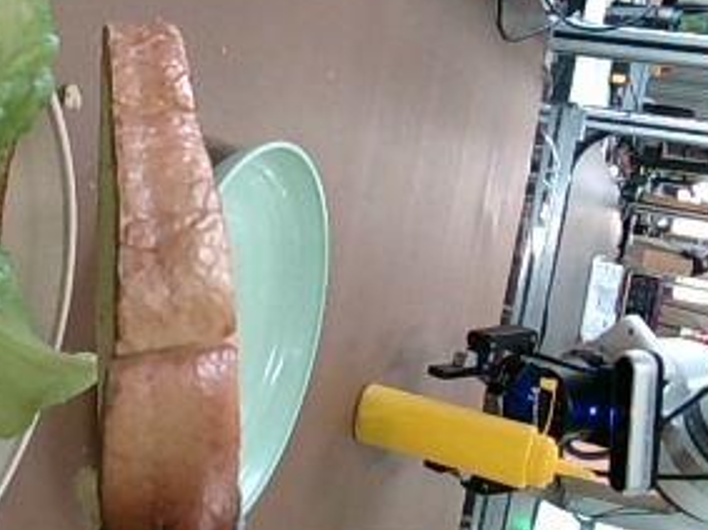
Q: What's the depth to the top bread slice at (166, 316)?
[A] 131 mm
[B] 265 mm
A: A
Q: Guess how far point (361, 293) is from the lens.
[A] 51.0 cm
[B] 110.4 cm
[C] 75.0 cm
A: C
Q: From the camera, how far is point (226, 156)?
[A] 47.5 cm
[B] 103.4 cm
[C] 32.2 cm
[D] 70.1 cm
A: A
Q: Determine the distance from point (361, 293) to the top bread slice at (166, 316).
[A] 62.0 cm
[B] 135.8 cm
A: A
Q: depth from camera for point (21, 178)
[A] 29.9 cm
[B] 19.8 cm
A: A
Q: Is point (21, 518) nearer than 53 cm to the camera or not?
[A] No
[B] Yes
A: B
